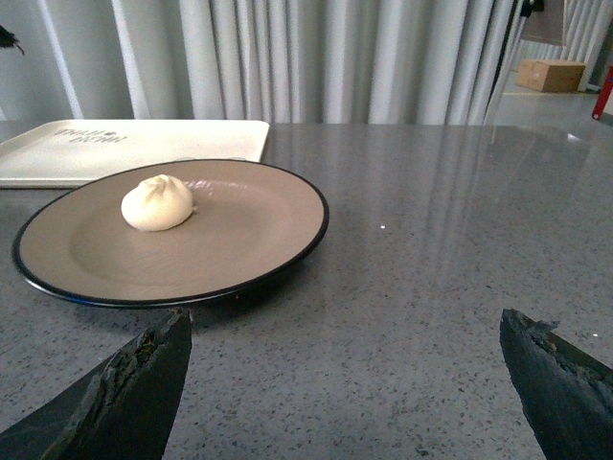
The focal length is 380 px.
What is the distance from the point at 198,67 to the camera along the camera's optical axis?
2.160ft

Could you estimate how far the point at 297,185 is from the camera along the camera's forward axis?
13.51 inches

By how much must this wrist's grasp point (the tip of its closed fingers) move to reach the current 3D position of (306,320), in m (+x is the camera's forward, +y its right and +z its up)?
(0.161, -0.008, -0.036)

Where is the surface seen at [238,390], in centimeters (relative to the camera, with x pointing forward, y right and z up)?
(21.2, -3.8, -8.7)

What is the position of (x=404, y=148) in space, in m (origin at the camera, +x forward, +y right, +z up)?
(0.603, 0.155, 0.137)

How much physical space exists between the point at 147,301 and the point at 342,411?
0.393 ft

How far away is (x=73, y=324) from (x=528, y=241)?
383 mm

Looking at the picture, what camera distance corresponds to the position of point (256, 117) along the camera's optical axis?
28.12 inches

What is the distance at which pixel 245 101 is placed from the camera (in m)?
0.700

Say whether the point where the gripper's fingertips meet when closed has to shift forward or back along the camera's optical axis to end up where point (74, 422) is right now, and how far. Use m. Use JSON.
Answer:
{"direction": "back", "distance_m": 0.039}

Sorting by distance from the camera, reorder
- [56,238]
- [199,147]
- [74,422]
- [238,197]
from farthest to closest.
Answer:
1. [199,147]
2. [238,197]
3. [56,238]
4. [74,422]

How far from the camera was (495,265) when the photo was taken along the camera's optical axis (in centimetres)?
32.0

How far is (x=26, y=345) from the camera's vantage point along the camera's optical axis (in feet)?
0.787

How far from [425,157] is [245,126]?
1.003 ft

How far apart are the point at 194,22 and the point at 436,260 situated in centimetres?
55.4

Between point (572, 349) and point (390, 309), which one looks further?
point (390, 309)

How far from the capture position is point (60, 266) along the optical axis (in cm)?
23.6

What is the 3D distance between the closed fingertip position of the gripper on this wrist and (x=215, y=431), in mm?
131

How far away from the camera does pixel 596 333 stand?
0.830 feet

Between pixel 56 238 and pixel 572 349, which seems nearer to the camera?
pixel 572 349

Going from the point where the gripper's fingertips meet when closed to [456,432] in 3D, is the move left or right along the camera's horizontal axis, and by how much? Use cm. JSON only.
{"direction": "right", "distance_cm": 6.8}

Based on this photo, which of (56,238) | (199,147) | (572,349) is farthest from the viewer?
(199,147)

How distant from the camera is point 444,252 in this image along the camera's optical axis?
13.27 inches

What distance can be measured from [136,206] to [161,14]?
0.500 m

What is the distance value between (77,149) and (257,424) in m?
0.551

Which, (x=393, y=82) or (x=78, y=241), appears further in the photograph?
(x=393, y=82)

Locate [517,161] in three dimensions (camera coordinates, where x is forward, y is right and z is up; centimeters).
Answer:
(55.0, 30.6, 10.6)
